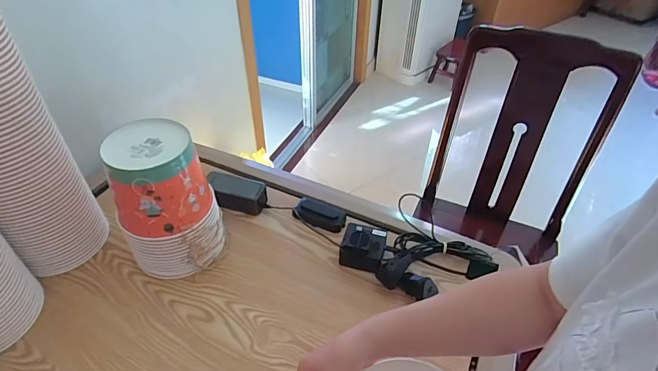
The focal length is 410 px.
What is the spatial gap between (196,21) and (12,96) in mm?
941

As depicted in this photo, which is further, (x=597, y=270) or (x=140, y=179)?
(x=140, y=179)

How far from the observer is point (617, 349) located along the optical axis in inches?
11.04

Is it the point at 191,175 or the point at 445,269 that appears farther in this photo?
the point at 445,269

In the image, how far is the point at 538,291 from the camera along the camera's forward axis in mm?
419

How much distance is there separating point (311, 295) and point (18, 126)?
0.517 metres

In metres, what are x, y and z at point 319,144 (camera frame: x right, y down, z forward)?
(-0.051, -0.225, 2.226)

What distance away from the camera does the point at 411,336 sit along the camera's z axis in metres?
0.436

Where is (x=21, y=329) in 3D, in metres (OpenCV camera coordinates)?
(-0.477, 0.222, 0.632)

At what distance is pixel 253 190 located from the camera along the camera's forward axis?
82.7cm

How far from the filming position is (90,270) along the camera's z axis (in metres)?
0.739

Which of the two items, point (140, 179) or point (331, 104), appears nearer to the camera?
point (140, 179)

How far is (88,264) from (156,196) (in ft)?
0.865

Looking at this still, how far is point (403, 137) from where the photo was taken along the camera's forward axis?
7.966ft

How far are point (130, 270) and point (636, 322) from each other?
2.413ft

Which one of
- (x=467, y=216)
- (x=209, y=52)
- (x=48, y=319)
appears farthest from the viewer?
(x=209, y=52)

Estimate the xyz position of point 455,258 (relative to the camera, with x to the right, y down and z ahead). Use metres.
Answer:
(0.235, 0.135, 0.758)

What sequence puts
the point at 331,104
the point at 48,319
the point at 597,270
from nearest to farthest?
1. the point at 597,270
2. the point at 48,319
3. the point at 331,104

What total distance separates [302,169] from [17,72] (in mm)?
1650

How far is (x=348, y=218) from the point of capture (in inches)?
33.24

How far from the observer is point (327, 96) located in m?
2.379

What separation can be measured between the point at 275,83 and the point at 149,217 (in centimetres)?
218.5

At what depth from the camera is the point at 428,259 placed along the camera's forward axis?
2.495ft
